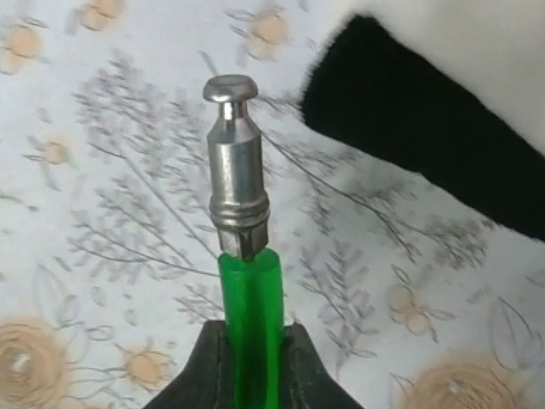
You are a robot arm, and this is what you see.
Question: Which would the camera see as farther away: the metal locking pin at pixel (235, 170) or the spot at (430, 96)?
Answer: spot at (430, 96)

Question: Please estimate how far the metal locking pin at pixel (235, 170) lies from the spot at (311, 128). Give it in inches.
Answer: 3.9

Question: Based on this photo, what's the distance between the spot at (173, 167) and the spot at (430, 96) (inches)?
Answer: 3.8

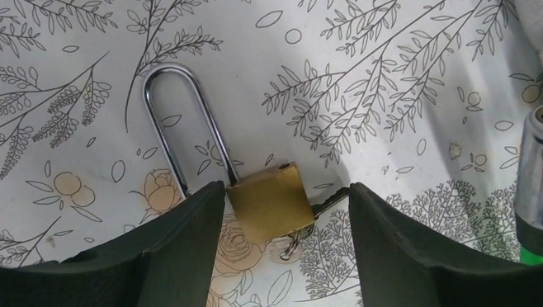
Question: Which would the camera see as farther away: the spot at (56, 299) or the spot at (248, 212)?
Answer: spot at (248, 212)

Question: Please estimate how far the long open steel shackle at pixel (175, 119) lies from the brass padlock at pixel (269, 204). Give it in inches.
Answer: 2.0

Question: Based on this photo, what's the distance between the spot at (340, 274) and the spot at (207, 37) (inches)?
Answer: 4.7

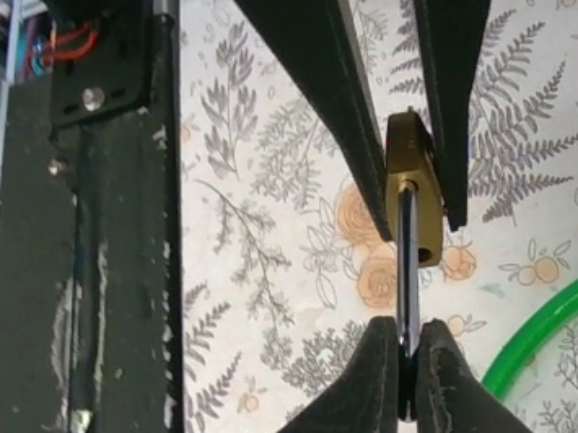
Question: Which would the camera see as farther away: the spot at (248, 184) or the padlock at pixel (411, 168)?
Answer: spot at (248, 184)

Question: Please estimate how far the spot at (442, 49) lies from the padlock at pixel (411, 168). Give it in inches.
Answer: 1.1

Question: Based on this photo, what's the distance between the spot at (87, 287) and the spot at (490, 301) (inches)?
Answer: 9.3

